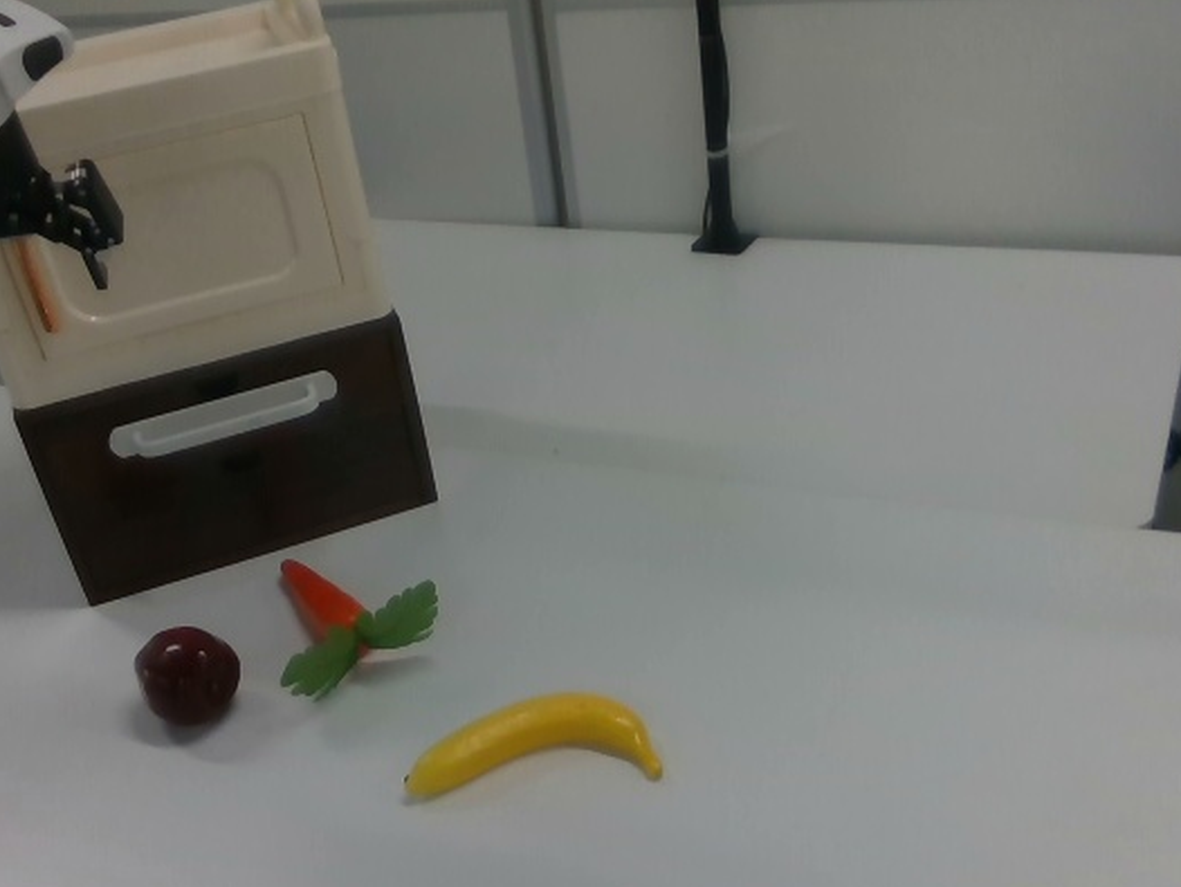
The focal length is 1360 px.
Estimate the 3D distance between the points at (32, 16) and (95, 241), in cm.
16.1
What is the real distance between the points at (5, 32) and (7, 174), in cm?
8.9
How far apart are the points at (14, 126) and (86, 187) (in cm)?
6.2
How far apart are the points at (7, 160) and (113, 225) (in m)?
0.094
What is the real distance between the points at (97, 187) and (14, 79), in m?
0.108
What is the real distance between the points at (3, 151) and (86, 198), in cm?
7.0
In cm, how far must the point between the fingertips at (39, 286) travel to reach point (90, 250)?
6.7
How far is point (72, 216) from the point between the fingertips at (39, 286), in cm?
7.2
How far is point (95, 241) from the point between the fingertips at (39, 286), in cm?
7.3
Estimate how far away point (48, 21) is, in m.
0.889
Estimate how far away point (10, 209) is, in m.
0.942
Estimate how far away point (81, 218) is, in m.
0.991
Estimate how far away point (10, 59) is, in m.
0.861
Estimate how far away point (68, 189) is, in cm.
95.1
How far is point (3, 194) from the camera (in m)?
0.910
